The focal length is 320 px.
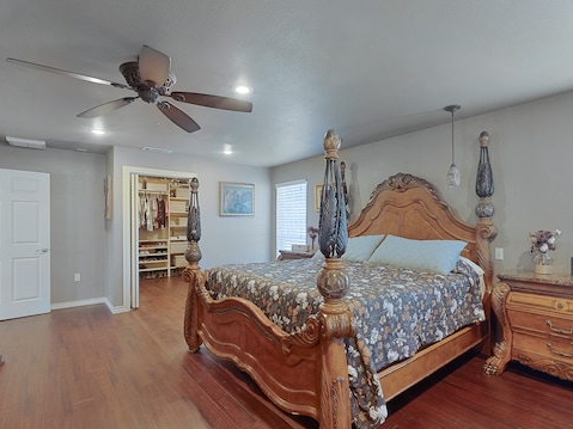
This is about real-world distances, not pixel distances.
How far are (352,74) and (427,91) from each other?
2.46 feet

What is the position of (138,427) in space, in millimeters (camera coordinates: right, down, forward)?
(-918, 1332, 1999)

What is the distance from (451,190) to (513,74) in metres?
1.41

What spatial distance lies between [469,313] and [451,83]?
192 centimetres

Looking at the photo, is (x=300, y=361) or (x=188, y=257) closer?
(x=300, y=361)

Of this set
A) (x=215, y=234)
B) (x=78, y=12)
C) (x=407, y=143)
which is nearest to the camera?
(x=78, y=12)

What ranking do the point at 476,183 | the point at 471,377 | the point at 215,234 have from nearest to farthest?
the point at 471,377, the point at 476,183, the point at 215,234

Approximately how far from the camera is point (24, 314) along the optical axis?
4.45 m

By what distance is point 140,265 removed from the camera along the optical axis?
720 cm

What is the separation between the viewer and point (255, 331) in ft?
7.63

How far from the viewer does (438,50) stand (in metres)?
2.04

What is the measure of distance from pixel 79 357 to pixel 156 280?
160 inches

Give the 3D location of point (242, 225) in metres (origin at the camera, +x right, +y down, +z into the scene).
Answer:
(-0.82, 0.22, 6.13)

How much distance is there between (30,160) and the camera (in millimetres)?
4801

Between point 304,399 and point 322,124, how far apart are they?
2777mm

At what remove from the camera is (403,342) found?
2.02 m

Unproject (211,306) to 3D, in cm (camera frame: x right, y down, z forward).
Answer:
(-67, 83, 289)

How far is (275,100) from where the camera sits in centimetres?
292

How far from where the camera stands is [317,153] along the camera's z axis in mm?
5127

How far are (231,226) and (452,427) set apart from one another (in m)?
4.71

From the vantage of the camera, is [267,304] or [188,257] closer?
[267,304]

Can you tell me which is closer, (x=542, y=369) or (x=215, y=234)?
(x=542, y=369)

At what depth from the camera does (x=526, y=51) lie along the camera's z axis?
203cm
